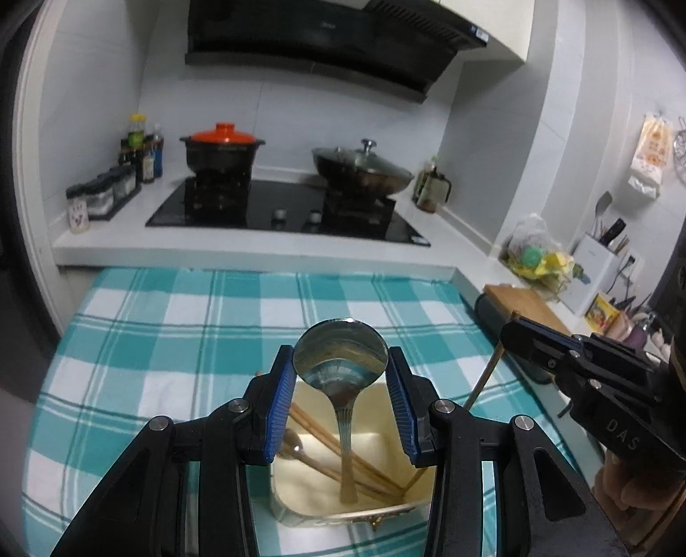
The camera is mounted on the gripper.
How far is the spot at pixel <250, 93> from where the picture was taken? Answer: Around 774 mm.
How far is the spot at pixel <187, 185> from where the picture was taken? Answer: Around 611 mm.
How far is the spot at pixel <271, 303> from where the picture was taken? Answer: Around 485 mm.
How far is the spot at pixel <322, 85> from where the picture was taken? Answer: Around 821 mm.
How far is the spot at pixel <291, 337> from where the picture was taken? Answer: Around 428 mm.
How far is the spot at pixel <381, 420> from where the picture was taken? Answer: Around 297 mm.
